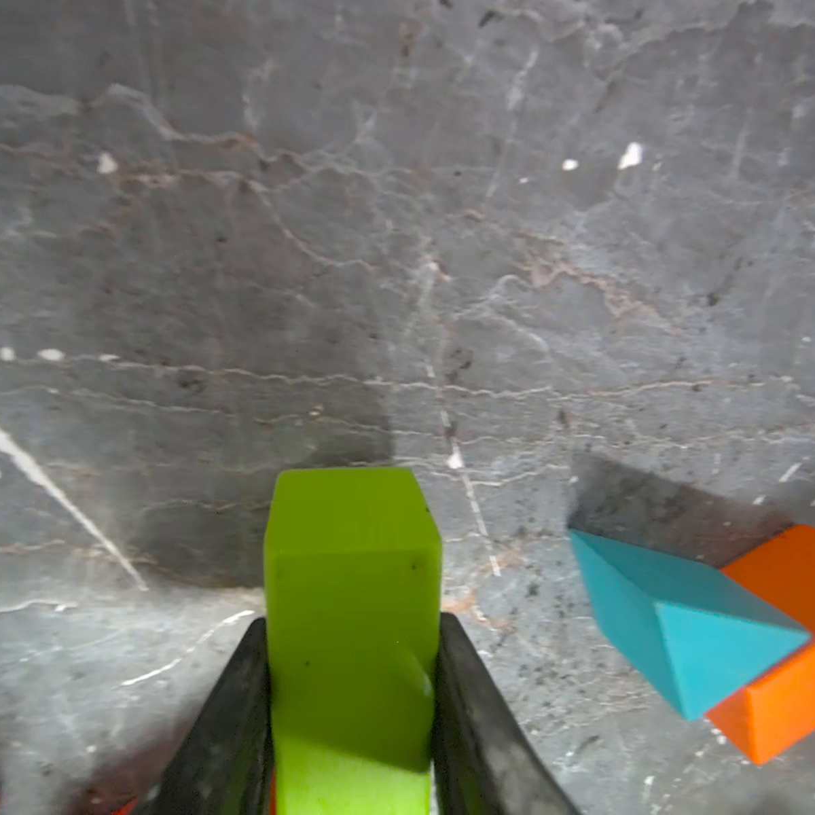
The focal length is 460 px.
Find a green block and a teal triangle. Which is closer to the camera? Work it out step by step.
Green block: at (352, 538), depth: about 7.5 cm
Teal triangle: at (683, 621), depth: about 10.2 cm
Comparison: 7.5 < 10.2
Closer: green block
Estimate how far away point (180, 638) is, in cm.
10.5
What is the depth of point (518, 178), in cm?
10.0
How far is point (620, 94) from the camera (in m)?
0.10
